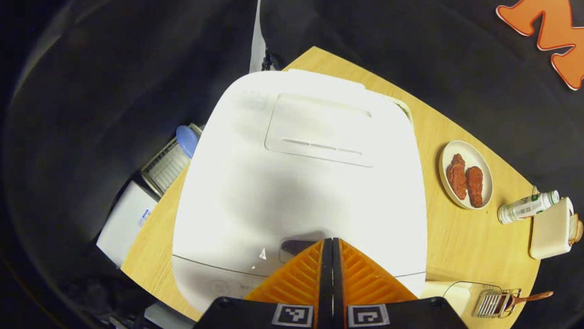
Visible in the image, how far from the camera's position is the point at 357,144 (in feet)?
0.70

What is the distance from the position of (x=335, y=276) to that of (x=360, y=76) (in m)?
0.54

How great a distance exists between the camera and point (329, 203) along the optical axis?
0.18 meters

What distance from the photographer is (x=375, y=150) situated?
8.41 inches

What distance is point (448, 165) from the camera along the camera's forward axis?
15.89 inches

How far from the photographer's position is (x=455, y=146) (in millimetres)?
417

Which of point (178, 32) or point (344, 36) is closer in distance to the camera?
point (178, 32)

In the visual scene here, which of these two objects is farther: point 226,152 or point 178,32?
point 178,32

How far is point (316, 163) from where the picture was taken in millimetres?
200

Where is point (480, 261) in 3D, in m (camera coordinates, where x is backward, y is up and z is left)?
(-0.293, -0.254, -0.391)

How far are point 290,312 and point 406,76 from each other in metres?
0.72

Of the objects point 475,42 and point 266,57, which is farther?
point 266,57

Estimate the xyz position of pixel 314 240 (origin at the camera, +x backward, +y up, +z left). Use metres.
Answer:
(-0.167, -0.070, -0.016)

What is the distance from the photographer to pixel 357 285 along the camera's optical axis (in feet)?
0.30

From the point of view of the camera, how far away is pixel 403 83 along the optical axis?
59.1cm

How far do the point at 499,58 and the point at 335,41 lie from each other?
1.731ft

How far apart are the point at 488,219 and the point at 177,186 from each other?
26.56 inches

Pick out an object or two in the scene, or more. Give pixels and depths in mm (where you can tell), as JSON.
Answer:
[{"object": "white rice cooker", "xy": [297, 181], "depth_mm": 190}, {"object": "chopstick holder", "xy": [493, 303]}, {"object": "dark button", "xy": [297, 247]}]
